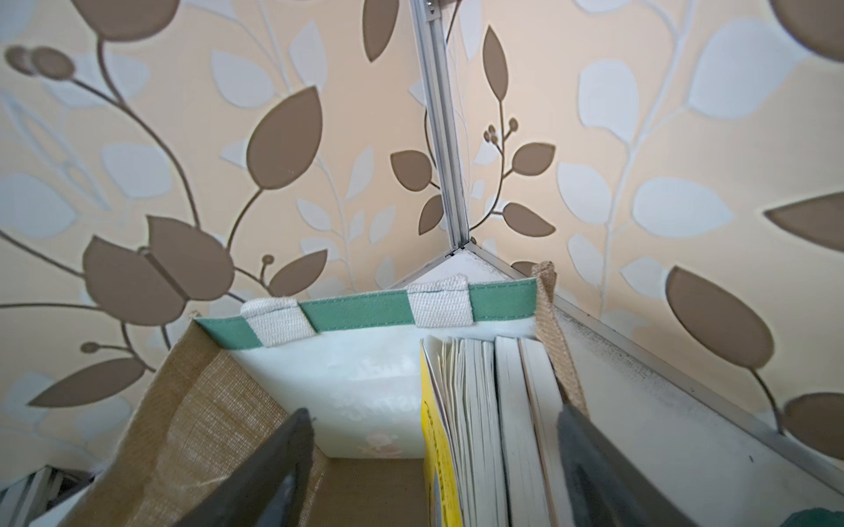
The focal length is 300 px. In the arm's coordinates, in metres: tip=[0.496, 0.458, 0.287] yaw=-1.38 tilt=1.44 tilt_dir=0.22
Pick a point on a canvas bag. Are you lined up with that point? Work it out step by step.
Canvas bag: at (247, 363)
Where the gripper would land if it went straight down: (457, 506)
Error right in the image ≈ -0.162 m
Error up in the image ≈ 0.096 m
Image right, in the arm's axes = (cos(yaw), sin(yaw)) = (cos(-1.38), sin(-1.38)) = (0.190, -0.982)
Image up, in the arm's axes = (-sin(yaw), cos(yaw)) = (0.982, 0.190)
Move = error right × image right + error up × image up = -0.162 × (0.190, -0.982) + 0.096 × (0.982, 0.190) = (0.063, 0.177) m
New position = tip + move = (0.496, 0.458) + (0.063, 0.177) = (0.559, 0.635) m
Length of the move = √(0.063² + 0.177²) = 0.188 m
Lined up (within 0.02 m)? 0.188 ≥ 0.02, so no
